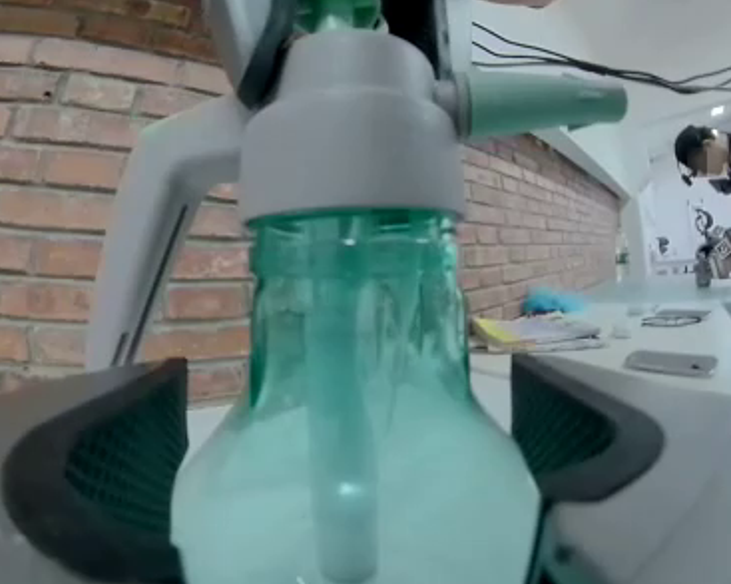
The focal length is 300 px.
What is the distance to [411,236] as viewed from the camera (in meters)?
0.061

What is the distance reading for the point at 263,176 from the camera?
6.4 centimetres

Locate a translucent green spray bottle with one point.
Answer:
(351, 505)

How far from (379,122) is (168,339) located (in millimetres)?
435

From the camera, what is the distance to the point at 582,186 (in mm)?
1502

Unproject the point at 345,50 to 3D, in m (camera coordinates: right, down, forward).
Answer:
(-0.005, -0.056, 0.056)

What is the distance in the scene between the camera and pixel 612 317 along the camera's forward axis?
0.765 m

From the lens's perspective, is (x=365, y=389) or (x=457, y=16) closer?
(x=365, y=389)

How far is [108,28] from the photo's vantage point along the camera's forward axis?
25.2cm

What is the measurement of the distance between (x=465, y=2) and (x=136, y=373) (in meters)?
0.191

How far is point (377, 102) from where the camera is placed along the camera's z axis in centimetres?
5.7

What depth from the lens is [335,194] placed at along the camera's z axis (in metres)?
0.060

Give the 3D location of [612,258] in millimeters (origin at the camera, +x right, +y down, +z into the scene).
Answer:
(1897, -162, 1958)

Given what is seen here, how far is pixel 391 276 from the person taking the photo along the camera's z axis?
2.42 inches

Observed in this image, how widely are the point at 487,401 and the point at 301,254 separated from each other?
1.520 feet

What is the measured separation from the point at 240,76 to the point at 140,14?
21.23 inches

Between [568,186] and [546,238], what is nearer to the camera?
[546,238]
